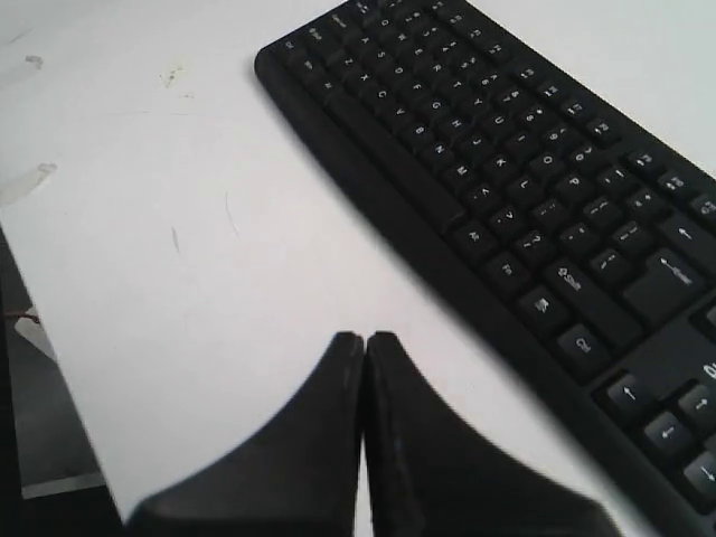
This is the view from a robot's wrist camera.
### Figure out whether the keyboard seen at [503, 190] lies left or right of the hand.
right

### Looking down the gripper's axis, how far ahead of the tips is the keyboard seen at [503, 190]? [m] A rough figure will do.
0.18

